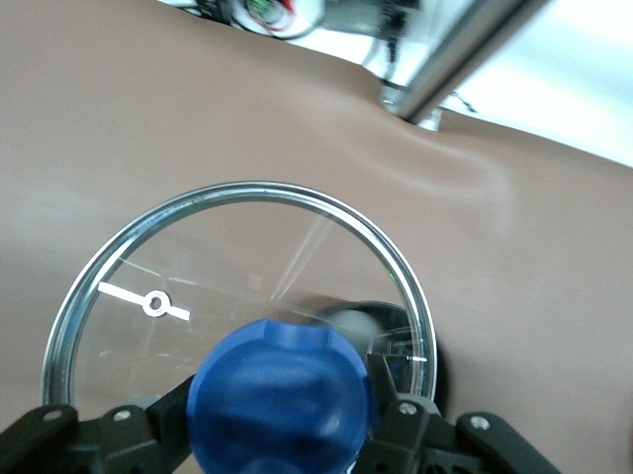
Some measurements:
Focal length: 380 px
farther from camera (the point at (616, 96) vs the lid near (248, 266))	point at (616, 96)
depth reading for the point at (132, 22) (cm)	45.1
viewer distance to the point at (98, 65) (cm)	43.9
